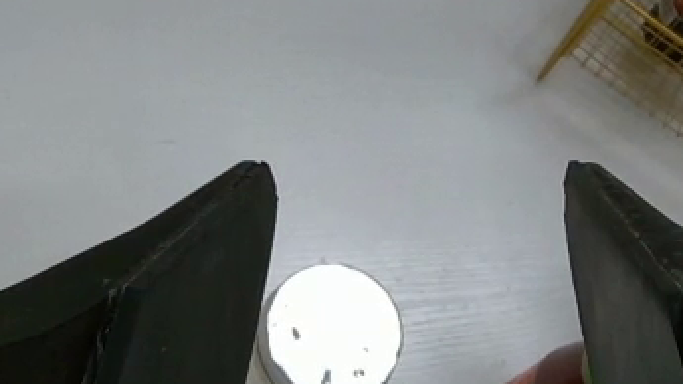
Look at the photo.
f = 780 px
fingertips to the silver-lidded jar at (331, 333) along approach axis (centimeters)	3.5
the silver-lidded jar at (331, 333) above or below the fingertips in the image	below
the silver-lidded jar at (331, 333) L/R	left
